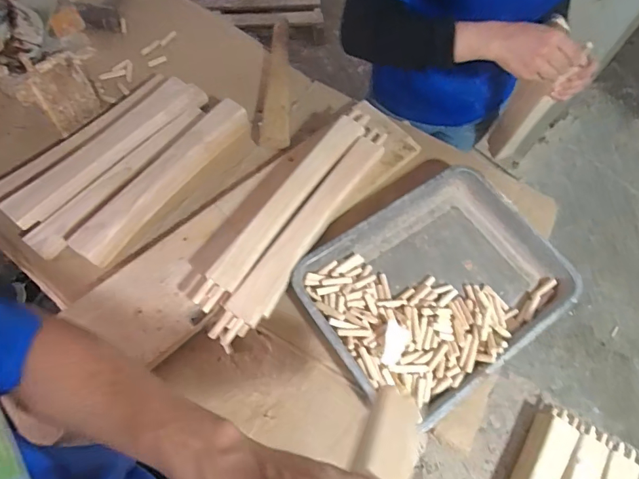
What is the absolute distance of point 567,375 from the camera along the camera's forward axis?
1446 mm

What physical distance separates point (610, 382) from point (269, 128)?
4.720ft

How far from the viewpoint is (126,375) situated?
0.36 meters

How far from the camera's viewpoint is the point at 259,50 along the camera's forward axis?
2.882 feet

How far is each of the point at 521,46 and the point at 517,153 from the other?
1.26m

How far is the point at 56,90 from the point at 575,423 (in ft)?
3.37

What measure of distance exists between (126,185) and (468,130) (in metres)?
0.72

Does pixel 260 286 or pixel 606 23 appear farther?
pixel 606 23

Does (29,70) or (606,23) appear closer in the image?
(29,70)

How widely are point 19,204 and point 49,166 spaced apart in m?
0.09

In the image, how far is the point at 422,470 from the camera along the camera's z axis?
70.8cm

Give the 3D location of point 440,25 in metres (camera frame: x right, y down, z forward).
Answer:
(0.184, -0.325, 0.647)

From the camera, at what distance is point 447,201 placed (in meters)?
0.77

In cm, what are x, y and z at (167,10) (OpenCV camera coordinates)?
(-33.2, -50.1, 93.1)

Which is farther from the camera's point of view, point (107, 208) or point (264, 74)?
point (264, 74)

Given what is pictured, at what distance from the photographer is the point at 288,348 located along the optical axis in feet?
2.13

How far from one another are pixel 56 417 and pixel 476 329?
53.4cm

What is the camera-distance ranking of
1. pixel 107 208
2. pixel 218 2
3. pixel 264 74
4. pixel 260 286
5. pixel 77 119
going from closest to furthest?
1. pixel 260 286
2. pixel 107 208
3. pixel 77 119
4. pixel 264 74
5. pixel 218 2

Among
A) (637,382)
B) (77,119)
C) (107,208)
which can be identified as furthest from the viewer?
(637,382)

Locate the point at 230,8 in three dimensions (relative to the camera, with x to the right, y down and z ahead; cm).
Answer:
(-41.2, -106.7, 197.3)

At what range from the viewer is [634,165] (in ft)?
5.84

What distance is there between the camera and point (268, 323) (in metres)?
0.66

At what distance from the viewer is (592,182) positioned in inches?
69.01
